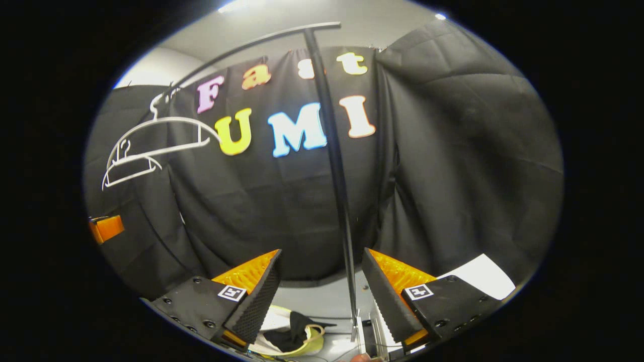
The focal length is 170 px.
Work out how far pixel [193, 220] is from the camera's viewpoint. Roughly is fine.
84 cm.
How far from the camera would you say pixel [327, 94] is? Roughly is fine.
20 cm.
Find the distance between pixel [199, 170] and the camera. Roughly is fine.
84 cm.
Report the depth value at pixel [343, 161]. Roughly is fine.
88 cm.
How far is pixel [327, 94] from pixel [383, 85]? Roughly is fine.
89 cm.
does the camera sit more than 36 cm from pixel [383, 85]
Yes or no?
Yes.
